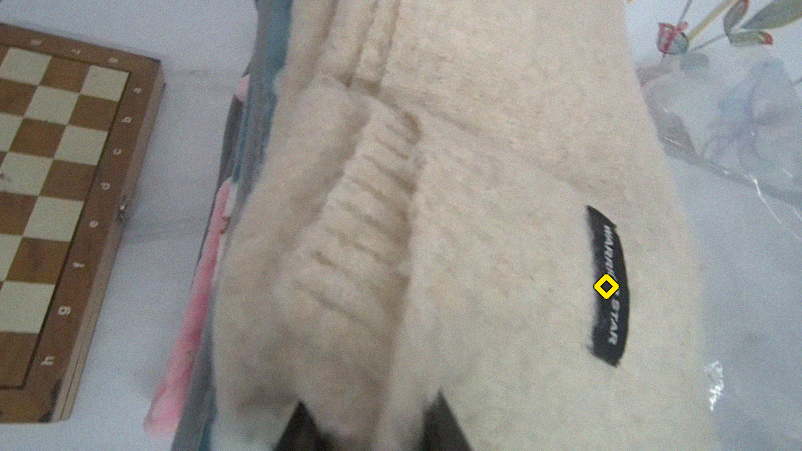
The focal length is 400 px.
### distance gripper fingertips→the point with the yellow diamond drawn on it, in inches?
~3.9 inches.

